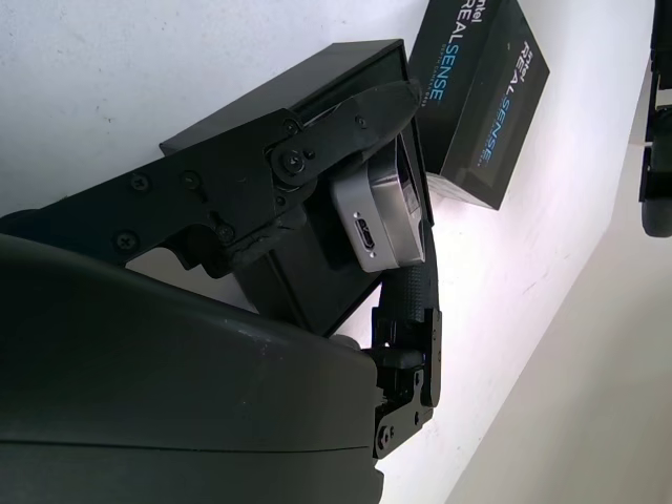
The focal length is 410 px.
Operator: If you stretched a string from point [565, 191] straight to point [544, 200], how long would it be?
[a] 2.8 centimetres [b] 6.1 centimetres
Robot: b
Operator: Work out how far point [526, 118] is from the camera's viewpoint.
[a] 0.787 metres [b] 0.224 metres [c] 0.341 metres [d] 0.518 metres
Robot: b
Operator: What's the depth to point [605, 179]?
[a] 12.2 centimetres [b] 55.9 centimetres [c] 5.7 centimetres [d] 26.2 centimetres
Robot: b
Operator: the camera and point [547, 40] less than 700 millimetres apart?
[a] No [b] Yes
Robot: b
